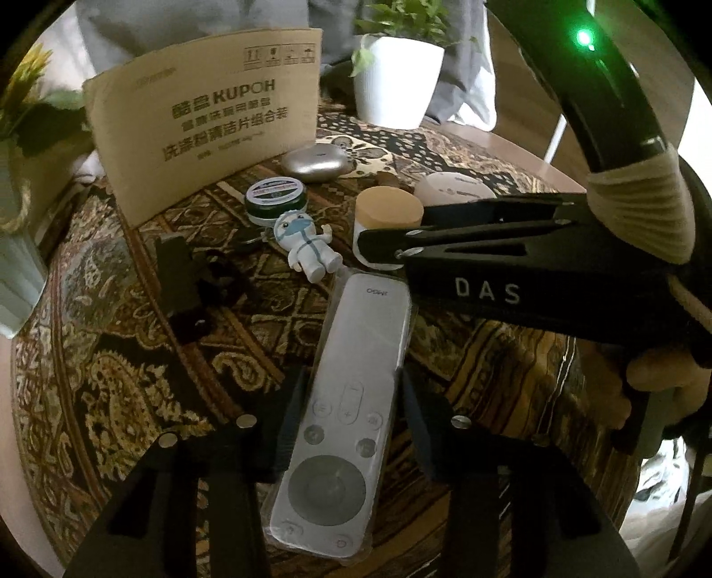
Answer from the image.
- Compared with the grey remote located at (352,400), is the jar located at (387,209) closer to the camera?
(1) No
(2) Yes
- 1
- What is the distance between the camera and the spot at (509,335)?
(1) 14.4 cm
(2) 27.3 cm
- 1
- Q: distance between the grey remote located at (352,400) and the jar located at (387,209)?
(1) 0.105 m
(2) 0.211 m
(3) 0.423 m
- 1
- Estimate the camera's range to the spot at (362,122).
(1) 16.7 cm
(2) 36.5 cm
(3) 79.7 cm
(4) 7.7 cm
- 2
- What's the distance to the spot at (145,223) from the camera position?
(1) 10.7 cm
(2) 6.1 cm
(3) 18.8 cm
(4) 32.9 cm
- 3
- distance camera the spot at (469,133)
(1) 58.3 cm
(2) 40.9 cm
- 2
